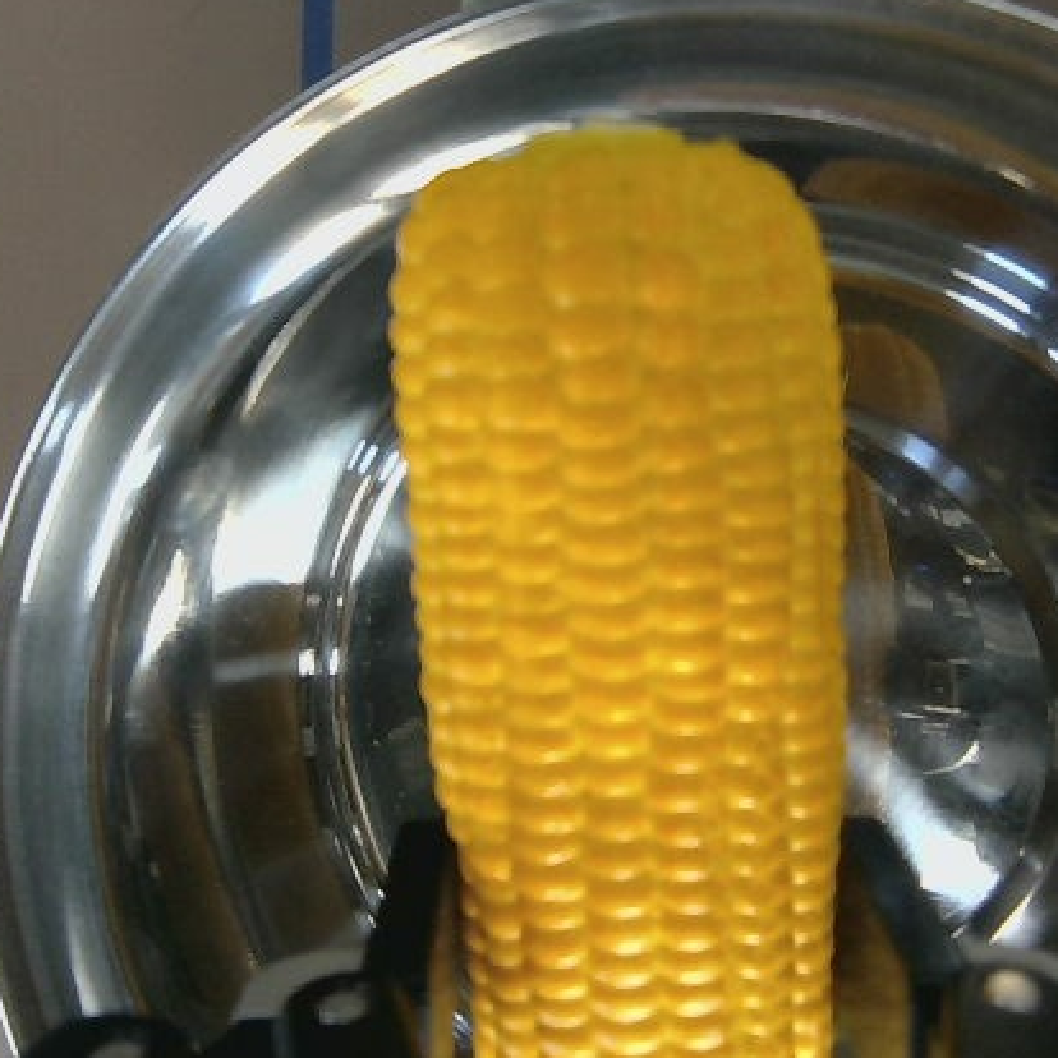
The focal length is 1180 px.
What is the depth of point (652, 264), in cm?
12.7
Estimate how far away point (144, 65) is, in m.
0.359
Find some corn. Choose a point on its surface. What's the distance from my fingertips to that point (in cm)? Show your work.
Where the fingertips would meet: at (632, 886), depth ≈ 16.0 cm
Corn: at (617, 356), depth ≈ 12.8 cm
Forward = object depth - fingertip depth = 12.8 - 16.0 = -3.2 cm
Right of the fingertips ≈ -0.4 cm
Down from the fingertips ≈ -6.9 cm
Distance = √(forward² + right² + down²) = √((-3.2)² + (-0.4)² + (-6.9)²) = 7.6 cm
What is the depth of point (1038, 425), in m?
0.220
